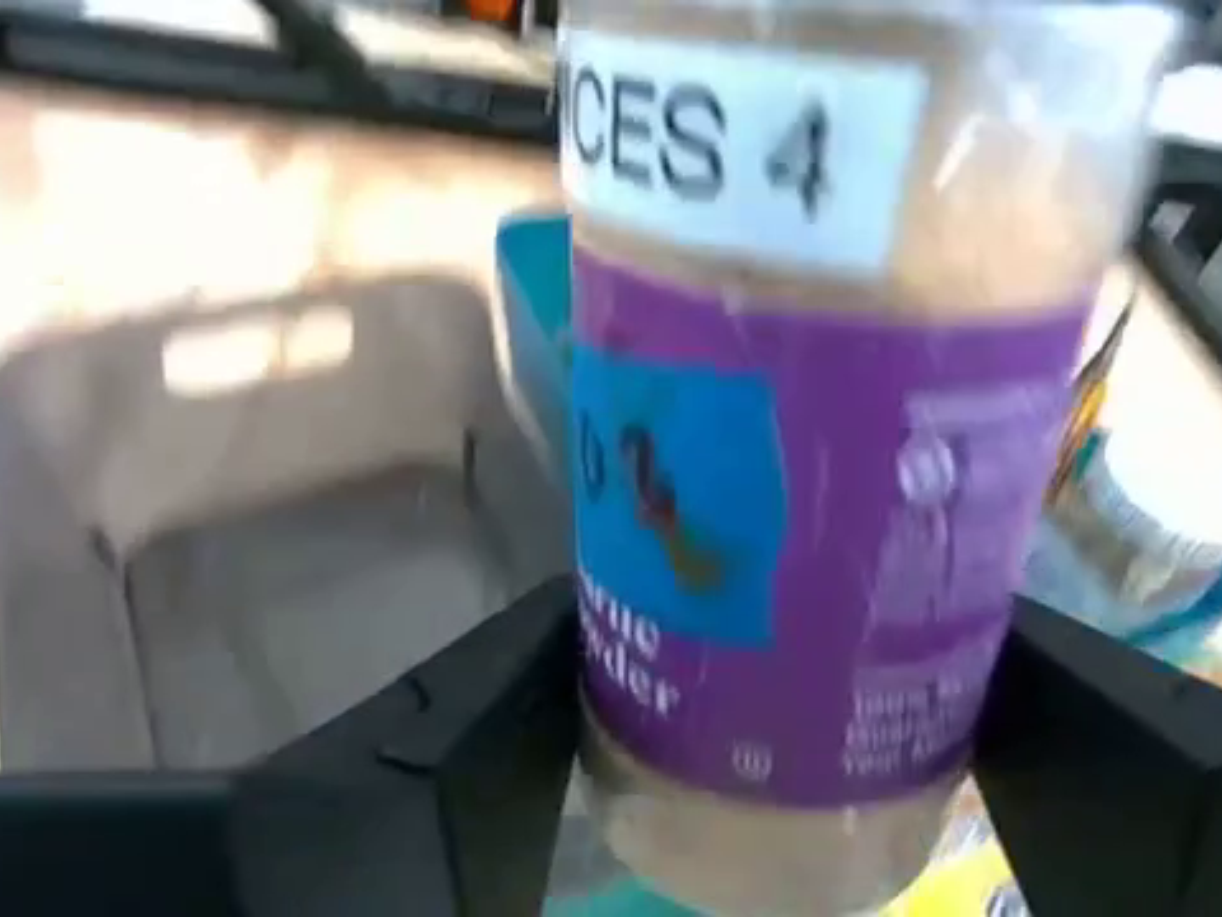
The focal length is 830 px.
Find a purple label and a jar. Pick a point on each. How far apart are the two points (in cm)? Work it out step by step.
Purple label: pixel (813, 449), depth ≈ 6.3 cm
Jar: pixel (854, 164), depth ≈ 5.5 cm
Gap across the image ≈ 1.9 cm
Depth gap = 6.3 - 5.5 = 0.8 cm
Straight-line distance = √(gap across the image² + depth gap²) = √(1.9² + 0.8²) = 2.1 cm
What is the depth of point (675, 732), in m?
0.08
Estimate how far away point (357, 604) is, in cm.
26.1
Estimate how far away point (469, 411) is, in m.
0.32
